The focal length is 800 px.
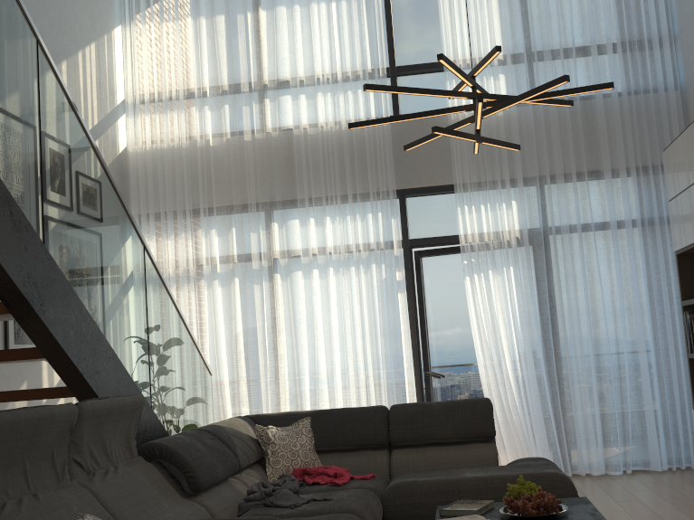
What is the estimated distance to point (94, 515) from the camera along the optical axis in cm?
287

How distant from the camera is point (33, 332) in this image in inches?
125

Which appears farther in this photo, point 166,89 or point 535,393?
point 166,89

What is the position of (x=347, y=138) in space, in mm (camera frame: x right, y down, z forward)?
(2, -1027, 6825)

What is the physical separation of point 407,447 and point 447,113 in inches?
86.4

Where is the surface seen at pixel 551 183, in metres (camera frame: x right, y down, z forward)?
(1.71, -0.64, 6.64)

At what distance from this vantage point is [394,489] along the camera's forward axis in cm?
413

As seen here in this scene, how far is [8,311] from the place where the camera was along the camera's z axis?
10.4 ft

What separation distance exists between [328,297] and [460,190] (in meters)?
1.40

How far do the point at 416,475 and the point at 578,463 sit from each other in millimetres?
2466

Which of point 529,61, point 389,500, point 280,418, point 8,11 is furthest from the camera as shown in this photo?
point 529,61

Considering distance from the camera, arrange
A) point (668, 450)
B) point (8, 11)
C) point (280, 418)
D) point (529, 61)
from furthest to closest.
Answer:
point (529, 61) > point (668, 450) > point (280, 418) > point (8, 11)

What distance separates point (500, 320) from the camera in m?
6.42

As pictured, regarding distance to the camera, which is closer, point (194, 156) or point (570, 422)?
point (570, 422)

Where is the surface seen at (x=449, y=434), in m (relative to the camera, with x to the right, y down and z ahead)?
(0.62, 1.05, 4.80)

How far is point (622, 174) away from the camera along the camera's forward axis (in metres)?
6.44

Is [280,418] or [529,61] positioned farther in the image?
[529,61]

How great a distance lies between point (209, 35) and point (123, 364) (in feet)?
13.0

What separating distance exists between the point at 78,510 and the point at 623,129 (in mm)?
5336

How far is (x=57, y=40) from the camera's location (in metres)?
6.12

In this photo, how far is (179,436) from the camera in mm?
3939

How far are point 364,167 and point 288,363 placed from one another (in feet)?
5.83

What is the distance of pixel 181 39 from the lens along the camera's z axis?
23.3ft
